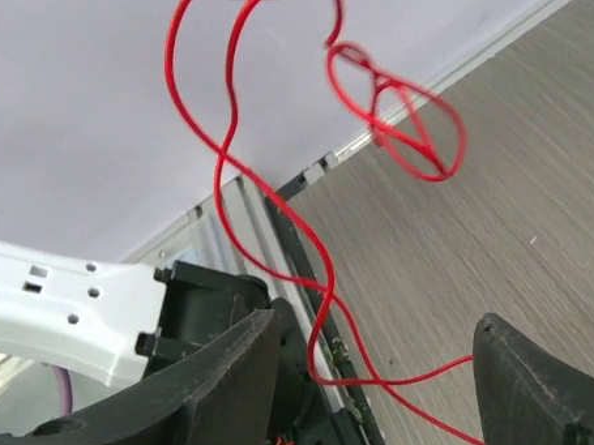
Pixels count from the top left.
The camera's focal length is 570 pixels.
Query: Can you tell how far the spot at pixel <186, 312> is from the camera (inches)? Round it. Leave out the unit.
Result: 14
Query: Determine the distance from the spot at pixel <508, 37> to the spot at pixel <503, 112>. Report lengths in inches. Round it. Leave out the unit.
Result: 5
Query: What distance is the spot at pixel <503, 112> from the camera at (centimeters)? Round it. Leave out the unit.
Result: 50
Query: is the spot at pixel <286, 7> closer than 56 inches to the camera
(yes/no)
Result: Yes.
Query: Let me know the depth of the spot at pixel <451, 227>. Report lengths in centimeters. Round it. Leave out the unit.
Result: 46
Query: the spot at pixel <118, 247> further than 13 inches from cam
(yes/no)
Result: Yes.
